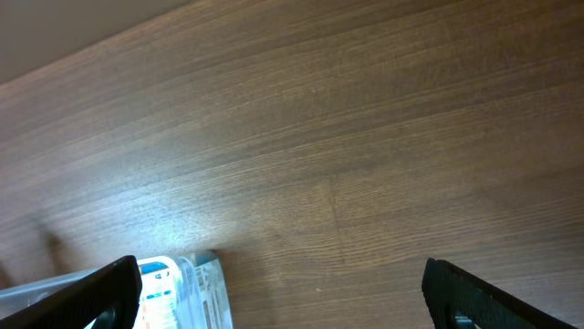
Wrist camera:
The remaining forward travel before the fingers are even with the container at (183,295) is 12 centimetres.
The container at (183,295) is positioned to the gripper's left.
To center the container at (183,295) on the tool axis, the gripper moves 10 centimetres to the left and 15 centimetres down.
